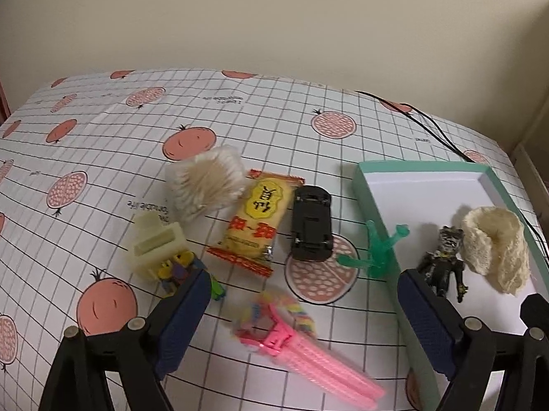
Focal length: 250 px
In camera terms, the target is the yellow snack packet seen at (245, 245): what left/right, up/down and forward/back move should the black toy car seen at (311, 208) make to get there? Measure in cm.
5.3 to the left, 2.9 down, 2.9 back

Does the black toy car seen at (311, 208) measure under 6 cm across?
yes

